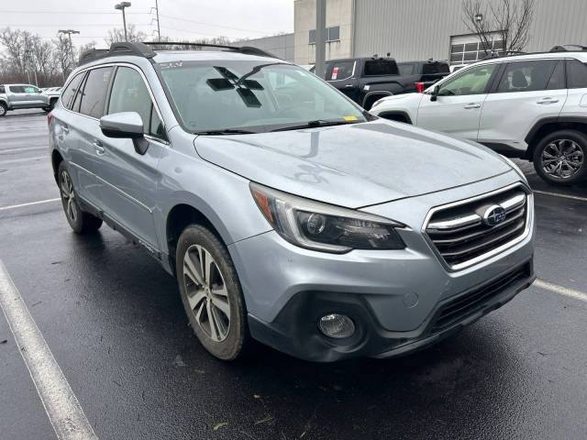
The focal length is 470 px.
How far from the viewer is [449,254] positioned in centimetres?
221

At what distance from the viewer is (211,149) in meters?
2.64

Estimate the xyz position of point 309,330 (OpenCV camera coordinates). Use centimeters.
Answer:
(7, 50, 216)

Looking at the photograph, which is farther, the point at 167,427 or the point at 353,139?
the point at 353,139

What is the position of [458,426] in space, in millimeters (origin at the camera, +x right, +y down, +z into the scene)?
(785, 986, 2262)

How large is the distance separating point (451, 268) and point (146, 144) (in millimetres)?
2060

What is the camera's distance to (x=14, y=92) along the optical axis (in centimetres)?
2934

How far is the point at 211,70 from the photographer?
3.52 meters

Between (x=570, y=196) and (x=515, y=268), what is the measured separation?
4701 mm

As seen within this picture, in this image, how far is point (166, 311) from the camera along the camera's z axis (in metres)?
3.46

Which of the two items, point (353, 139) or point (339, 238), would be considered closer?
point (339, 238)

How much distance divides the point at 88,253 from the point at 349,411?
330cm

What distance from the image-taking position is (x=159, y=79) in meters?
3.25

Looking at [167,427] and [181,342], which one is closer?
[167,427]

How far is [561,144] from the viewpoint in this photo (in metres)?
6.75

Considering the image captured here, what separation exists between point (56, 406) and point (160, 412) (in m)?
0.55

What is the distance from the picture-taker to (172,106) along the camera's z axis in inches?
121

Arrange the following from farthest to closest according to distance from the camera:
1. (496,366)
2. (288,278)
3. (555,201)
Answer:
(555,201) → (496,366) → (288,278)

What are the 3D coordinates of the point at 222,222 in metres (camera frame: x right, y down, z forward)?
(-0.36, 0.01, 2.37)

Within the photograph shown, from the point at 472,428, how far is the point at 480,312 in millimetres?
550

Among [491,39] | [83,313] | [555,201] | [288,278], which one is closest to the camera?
[288,278]

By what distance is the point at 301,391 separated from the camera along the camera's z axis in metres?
2.53

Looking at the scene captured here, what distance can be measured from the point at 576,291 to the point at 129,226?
3427mm
